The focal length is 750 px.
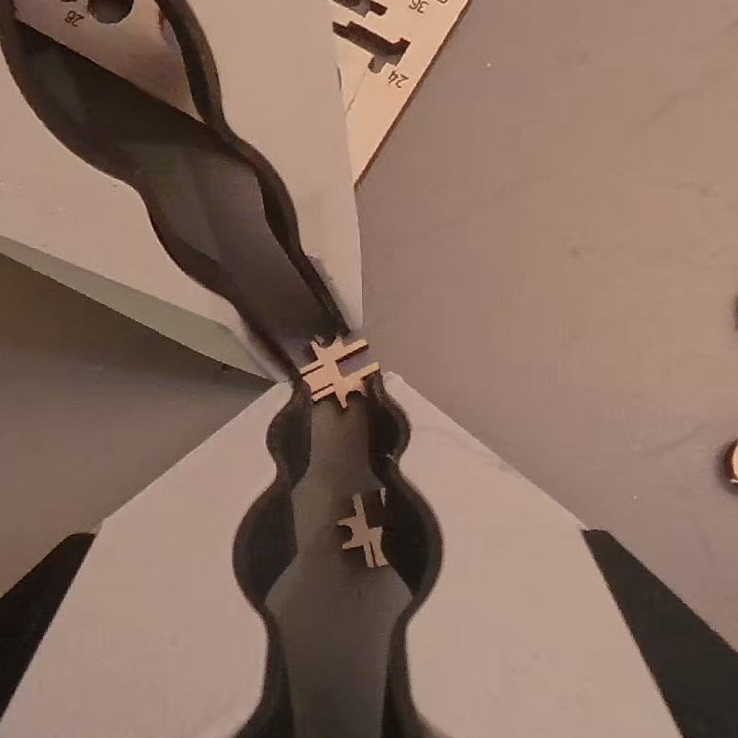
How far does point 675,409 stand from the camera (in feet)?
0.503

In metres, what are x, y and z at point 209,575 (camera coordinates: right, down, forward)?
(-0.019, 0.024, 0.084)

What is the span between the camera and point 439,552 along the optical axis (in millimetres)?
90

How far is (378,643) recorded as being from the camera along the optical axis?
14.5 centimetres

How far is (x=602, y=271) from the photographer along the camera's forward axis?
0.160m

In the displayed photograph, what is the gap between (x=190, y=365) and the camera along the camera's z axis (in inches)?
6.20

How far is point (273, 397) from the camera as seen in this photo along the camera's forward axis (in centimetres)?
12.3

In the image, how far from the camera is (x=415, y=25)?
16.8 centimetres

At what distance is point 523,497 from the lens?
0.101 m

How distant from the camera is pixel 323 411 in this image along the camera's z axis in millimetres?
155
